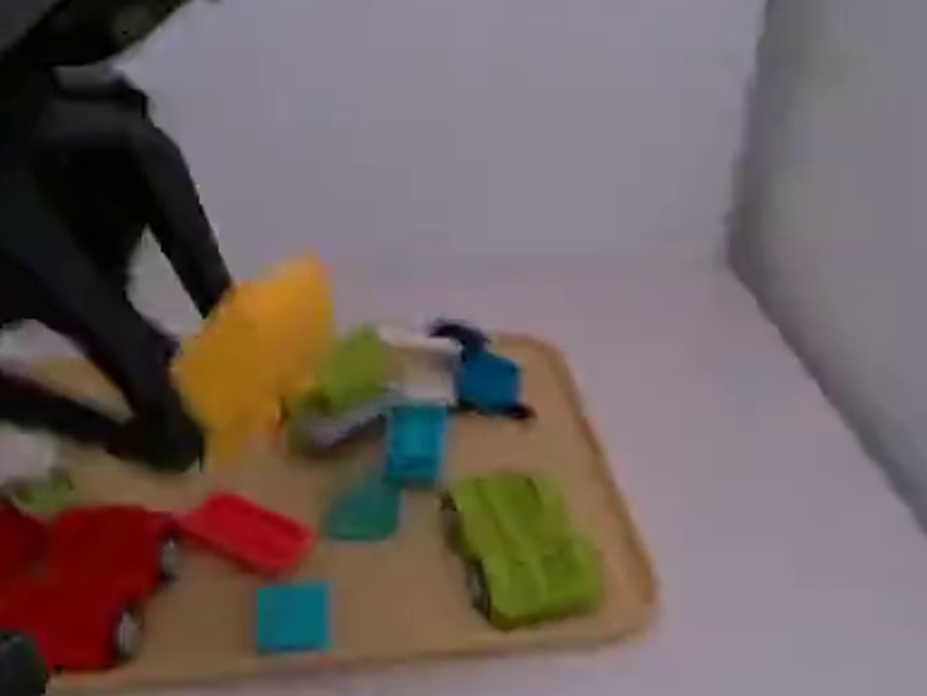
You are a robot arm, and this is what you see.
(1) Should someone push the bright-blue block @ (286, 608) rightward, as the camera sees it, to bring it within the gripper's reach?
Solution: yes
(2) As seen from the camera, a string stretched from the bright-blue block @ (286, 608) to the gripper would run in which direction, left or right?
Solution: right
